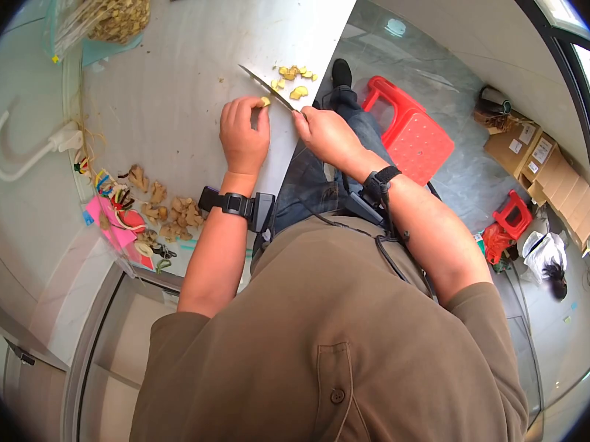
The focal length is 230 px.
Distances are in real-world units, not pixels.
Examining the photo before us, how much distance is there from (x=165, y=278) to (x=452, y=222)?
37.64 inches

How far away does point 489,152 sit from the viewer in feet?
3.913

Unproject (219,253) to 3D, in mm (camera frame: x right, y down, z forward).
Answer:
(-118, 52, 341)

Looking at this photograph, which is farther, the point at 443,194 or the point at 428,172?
the point at 443,194

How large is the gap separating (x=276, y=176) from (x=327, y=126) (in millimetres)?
179

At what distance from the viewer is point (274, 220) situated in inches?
20.96

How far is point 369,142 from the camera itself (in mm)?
600

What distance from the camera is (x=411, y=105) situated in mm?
713

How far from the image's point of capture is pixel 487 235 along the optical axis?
1.804 metres

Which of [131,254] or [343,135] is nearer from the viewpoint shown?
[343,135]

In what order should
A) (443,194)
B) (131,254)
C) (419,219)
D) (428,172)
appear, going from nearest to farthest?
(419,219)
(131,254)
(428,172)
(443,194)

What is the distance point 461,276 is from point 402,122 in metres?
0.687

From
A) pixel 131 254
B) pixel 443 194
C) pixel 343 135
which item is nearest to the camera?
pixel 343 135

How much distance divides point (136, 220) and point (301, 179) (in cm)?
53.1

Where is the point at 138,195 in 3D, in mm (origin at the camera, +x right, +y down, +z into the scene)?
(-438, -69, 523)

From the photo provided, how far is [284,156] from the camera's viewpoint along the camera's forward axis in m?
0.452

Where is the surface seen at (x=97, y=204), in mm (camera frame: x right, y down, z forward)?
(-638, -50, 520)

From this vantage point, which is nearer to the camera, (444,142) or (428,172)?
(444,142)

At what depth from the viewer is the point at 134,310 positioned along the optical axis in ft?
2.699

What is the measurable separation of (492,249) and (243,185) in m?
2.669

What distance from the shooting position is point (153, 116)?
38.5 cm

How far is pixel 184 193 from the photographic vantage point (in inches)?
20.35

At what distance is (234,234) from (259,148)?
0.150m
